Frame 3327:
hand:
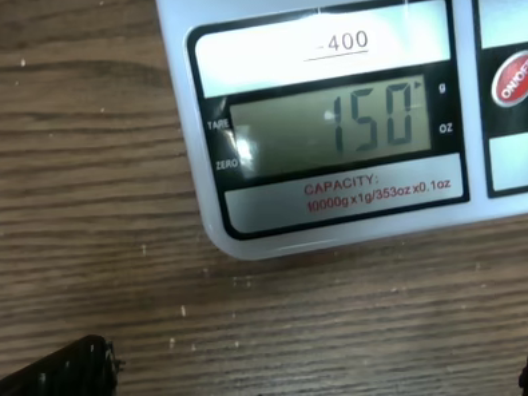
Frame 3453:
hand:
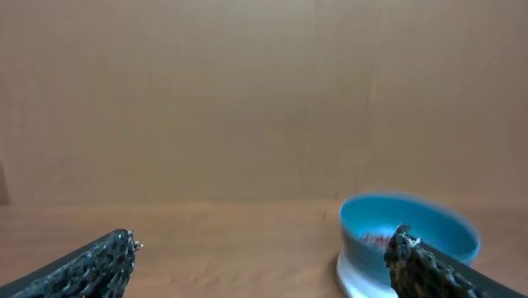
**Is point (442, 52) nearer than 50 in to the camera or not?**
yes

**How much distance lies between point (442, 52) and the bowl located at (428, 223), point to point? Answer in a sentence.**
The Euclidean distance from point (442, 52) to the bowl located at (428, 223) measures 16.3 in.

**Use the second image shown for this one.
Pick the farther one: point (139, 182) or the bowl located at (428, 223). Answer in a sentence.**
Between the bowl located at (428, 223) and point (139, 182), the one that lies farther from the camera is point (139, 182).

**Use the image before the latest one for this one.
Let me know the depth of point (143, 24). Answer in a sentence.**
The range from the camera to point (143, 24) is 5.3 in.

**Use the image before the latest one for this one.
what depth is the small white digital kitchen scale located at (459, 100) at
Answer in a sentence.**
The camera's distance to the small white digital kitchen scale located at (459, 100) comes out to 4.3 in.

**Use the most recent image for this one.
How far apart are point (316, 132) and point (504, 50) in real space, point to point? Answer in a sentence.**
The distance separating point (316, 132) and point (504, 50) is roughly 18.8 in.

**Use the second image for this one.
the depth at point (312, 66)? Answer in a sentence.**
The distance between the lens and point (312, 66) is 23.0 in.

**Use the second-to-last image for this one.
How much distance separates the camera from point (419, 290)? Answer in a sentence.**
Looking through the camera, point (419, 290) is about 5.2 in away.

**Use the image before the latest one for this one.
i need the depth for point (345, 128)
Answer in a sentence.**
Looking through the camera, point (345, 128) is about 4.5 in away.

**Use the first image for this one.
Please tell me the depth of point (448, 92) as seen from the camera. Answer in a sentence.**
The distance between the lens and point (448, 92) is 4.3 in.

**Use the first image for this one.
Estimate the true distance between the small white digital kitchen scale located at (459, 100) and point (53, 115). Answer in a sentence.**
distance from the small white digital kitchen scale located at (459, 100) to point (53, 115) is roughly 4.6 in

